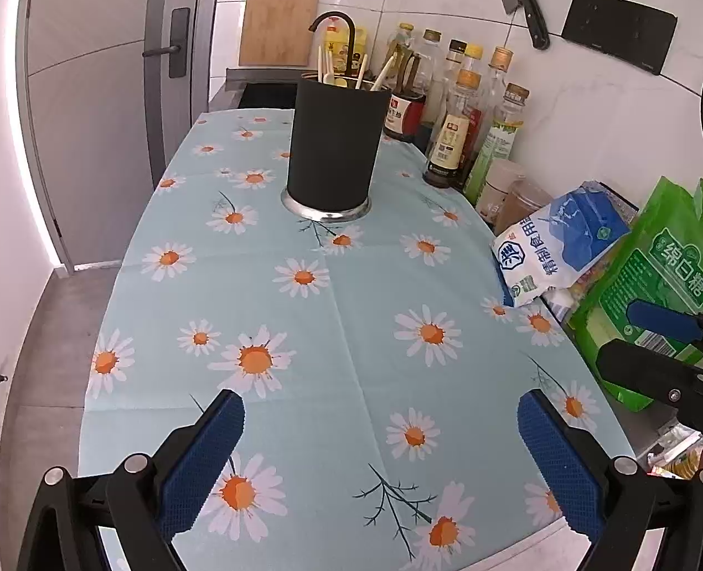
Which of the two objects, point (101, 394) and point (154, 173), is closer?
point (101, 394)

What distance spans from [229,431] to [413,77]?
71.7cm

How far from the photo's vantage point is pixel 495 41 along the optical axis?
1.526 ft

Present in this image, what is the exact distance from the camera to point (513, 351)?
0.984 ft

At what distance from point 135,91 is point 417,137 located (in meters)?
1.122

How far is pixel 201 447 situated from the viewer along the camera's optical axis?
0.079m

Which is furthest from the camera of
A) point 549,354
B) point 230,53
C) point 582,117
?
point 230,53

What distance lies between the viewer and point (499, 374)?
27.8 cm

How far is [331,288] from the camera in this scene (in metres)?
0.329

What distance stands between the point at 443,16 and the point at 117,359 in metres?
0.888

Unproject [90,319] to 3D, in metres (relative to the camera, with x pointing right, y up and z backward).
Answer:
(-1.223, -0.140, -1.244)

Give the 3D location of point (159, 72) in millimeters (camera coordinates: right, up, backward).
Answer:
(-742, 797, -950)

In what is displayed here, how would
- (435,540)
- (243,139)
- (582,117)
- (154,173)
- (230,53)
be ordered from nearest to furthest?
(435,540), (582,117), (243,139), (230,53), (154,173)

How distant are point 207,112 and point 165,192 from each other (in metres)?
0.435

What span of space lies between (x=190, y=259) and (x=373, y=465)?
10.41 inches

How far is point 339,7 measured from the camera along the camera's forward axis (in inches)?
36.62

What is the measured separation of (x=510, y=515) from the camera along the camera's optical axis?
0.183m

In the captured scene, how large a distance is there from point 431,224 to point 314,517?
0.375 metres

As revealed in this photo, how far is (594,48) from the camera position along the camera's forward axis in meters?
0.276

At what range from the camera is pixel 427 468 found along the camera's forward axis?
210 mm

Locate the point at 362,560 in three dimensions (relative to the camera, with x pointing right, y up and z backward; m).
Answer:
(0.002, -0.167, -0.158)

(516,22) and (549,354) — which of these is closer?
(549,354)

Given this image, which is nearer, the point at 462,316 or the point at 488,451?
the point at 488,451
